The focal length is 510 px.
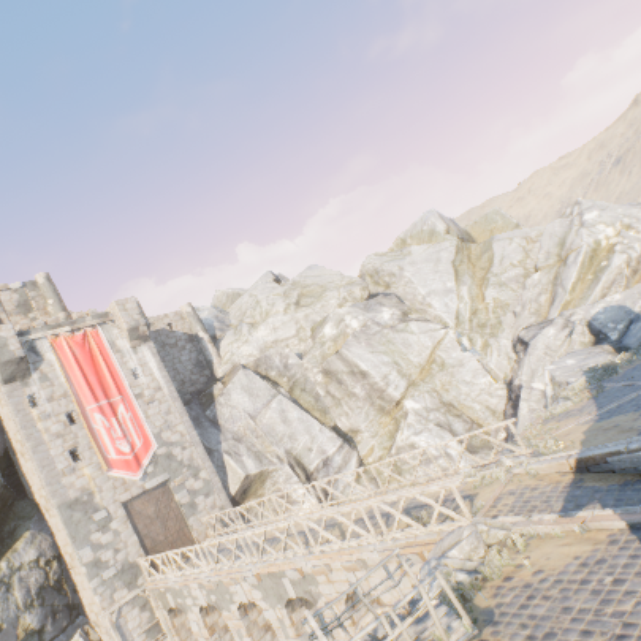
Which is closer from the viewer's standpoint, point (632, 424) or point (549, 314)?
point (632, 424)

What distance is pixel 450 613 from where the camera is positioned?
7.69 meters

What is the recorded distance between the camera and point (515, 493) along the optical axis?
552 inches

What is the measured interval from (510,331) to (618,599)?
83.1 ft

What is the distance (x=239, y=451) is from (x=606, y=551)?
24.3 meters

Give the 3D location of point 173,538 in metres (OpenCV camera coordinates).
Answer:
(-7.90, 11.74, 25.58)

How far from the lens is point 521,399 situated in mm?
28177

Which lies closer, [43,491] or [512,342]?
[43,491]

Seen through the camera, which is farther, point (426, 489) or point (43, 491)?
point (43, 491)

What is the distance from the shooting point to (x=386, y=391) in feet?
107

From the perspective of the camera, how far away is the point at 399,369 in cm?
3312

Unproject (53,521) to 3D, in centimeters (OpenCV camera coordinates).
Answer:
(-1309, 988, 2270)

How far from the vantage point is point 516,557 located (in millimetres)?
10494

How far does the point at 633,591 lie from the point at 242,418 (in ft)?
88.1

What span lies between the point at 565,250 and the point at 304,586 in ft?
78.8

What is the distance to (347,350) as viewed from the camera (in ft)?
112

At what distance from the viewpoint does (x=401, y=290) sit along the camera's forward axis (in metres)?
36.4

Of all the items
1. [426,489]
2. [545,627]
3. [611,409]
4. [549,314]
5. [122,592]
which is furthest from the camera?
[549,314]

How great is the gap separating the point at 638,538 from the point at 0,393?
25.4 metres

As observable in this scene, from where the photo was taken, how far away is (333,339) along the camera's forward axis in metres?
35.9

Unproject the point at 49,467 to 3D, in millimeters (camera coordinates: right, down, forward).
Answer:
(-13143, 7186, 22642)

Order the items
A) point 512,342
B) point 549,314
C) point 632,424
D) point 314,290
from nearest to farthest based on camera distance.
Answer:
point 632,424 → point 549,314 → point 512,342 → point 314,290

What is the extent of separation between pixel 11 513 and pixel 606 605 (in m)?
24.7
